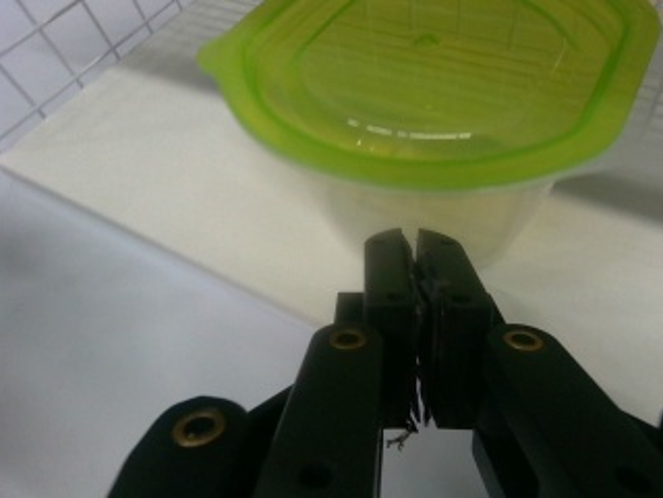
The distance from the camera to the spot at 162,69 comes out to 23.3 centimeters.
Relative to the camera, the spot at 369,225 is deeper than the spot at 448,268 by 6.9 centimeters.
The spot at 427,258 is at a depth of 9.3 centimeters.
Judging by eye, the spot at 322,268 is 15.2 centimeters from the camera.
From the lens, the spot at 100,189 is about 19.1 centimeters away.
In the real scene, the spot at 322,268 and the spot at 264,374 are separated by 4.0 centimeters, point to point.
The estimated depth of the spot at 264,374 from the camera is 15.0 centimeters.
